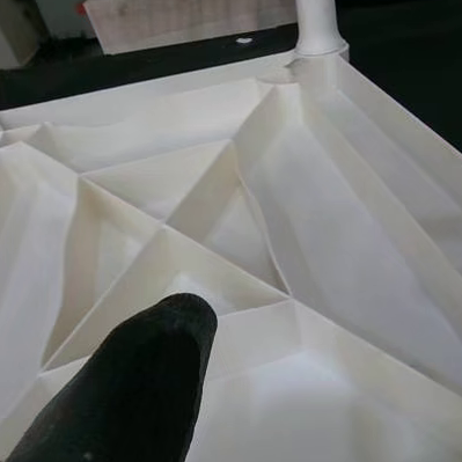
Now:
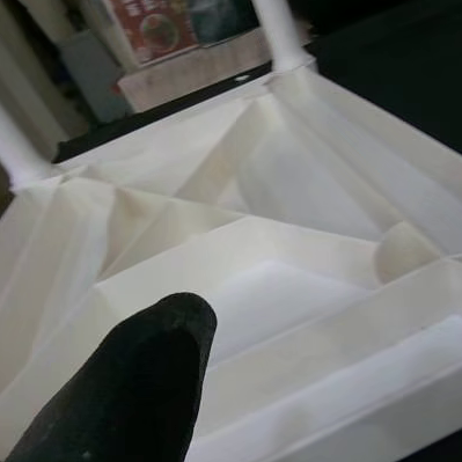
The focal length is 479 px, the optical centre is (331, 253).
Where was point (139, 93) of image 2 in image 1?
[108, 22]
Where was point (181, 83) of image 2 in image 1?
[159, 22]
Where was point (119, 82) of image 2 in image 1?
[86, 4]
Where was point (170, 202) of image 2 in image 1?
[160, 232]
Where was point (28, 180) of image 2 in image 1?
out of view
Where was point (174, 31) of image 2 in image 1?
out of view
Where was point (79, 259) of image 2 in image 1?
[11, 286]
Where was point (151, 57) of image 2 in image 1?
out of view
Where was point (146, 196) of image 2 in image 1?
[123, 208]
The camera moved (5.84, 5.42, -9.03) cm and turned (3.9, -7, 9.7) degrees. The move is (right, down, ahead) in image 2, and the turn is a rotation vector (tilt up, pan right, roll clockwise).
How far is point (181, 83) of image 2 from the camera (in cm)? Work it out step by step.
Match in image 1: (159, 22)
Lens distortion: small
With the camera's turn undone = (159, 22) rotated by (-3.9, 7, -9.7) degrees = (195, 94)
Shift in x = 195 - 181 = 14 px
Pixels from centre = 195 - 331 = -136 px
Depth = (focal length · move right - pixels from centre · move ahead) / shift = (479 · 5.84 - (-136) · (-9.03)) / 14 = (2797.36 - 1228.08) / 14 = 1569.28 / 14 = 112.1 cm
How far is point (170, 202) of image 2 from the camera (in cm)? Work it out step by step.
Match in image 1: (160, 232)
Lens distortion: small
With the camera's turn undone = (160, 232) rotated by (-3.9, 7, -9.7) degrees = (225, 288)
Shift in y = 288 - 202 = 86 px
Pixels from centre = 288 - 253 = 35 px
Depth = (focal length · move down - pixels from centre · move ahead) / shift = (479 · 5.42 - 35 · (-9.03)) / 86 = (2596.18 - (-316.05)) / 86 = 2912.23 / 86 = 33.9 cm
